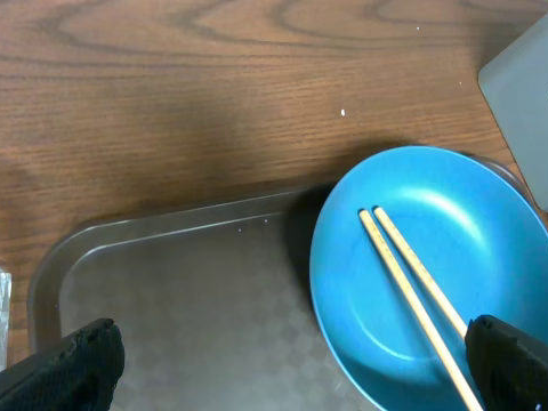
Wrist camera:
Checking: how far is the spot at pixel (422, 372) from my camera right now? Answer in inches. 10.7 in.
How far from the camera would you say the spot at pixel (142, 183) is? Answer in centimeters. Approximately 29.2 cm.
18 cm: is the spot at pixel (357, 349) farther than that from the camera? yes
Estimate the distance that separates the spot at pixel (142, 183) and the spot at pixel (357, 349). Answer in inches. Straight line: 8.1 in.
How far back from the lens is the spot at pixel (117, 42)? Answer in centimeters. 33.1 cm or so.
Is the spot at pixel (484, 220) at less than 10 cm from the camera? no
